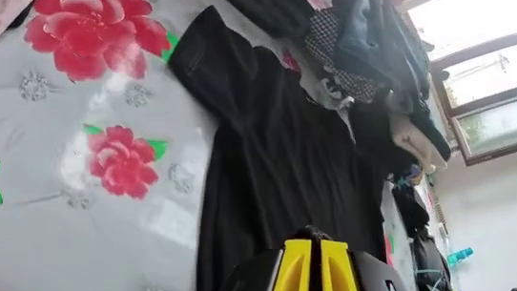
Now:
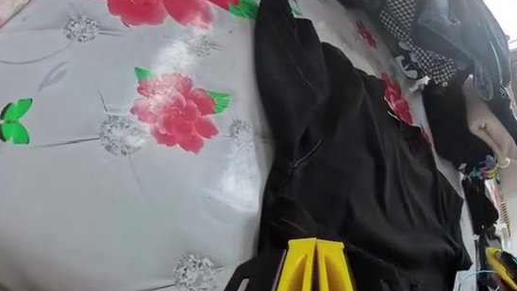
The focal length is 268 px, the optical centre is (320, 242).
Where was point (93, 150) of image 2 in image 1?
[57, 206]
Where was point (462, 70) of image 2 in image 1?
[382, 87]
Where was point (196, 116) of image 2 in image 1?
[138, 165]
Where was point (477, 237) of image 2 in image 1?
[411, 240]
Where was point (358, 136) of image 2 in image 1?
[284, 165]
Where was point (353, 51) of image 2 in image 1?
hidden
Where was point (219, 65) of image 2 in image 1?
[156, 113]
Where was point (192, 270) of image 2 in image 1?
out of view
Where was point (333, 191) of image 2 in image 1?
[264, 218]
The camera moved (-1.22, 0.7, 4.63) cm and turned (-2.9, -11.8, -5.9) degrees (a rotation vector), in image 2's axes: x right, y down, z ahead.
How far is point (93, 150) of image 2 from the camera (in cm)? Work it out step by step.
Match in image 1: (57, 206)
Lens distortion: too large to triangulate
Depth ≈ 14.2 cm
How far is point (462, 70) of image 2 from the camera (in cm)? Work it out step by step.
Match in image 1: (382, 87)
Lens distortion: too large to triangulate
Depth ≈ 56.8 cm
